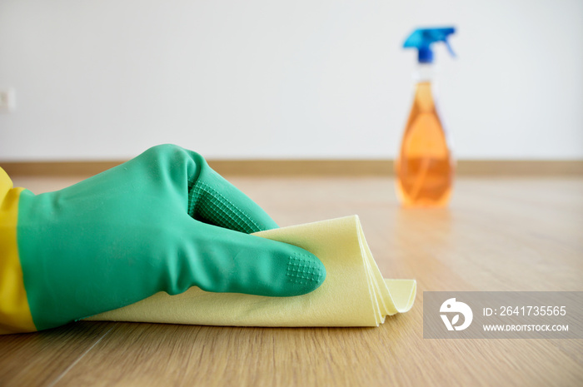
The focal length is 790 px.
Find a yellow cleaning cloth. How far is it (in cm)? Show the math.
Location: (315, 308)
Opposite edges: (90, 318), (412, 280)
Apparent size = sqrt((412 - 90)^2 + (318 - 280)^2) = 324 px
Physical size: about 22.6 cm
Distance from the camera = focal length * physical size / apparent size = 790 * 22.6 / 324 = 55.1 cm
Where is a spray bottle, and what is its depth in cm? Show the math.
Location: (426, 134)
Opposite edges: (424, 205), (427, 29)
Apparent size = sqrt((427 - 424)^2 + (205 - 29)^2) = 176 px
Physical size: about 25.7 cm
Distance from the camera = focal length * physical size / apparent size = 790 * 25.7 / 176 = 115.4 cm
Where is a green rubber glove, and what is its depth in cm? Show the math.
Location: (149, 240)
Opposite edges: (19, 245), (311, 255)
Apparent size = sqrt((311 - 19)^2 + (255 - 245)^2) = 292 px
Physical size: about 19.0 cm
Distance from the camera = focal length * physical size / apparent size = 790 * 19.0 / 292 = 51.4 cm
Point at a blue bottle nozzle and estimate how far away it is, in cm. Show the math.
Location: (427, 40)
Opposite edges: (403, 47), (455, 32)
Apparent size = sqrt((455 - 403)^2 + (47 - 32)^2) = 54 px
Physical size: about 7.6 cm
Distance from the camera = focal length * physical size / apparent size = 790 * 7.6 / 54 = 111.2 cm
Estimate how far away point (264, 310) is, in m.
0.541
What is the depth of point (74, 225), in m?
0.505
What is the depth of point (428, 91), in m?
1.133
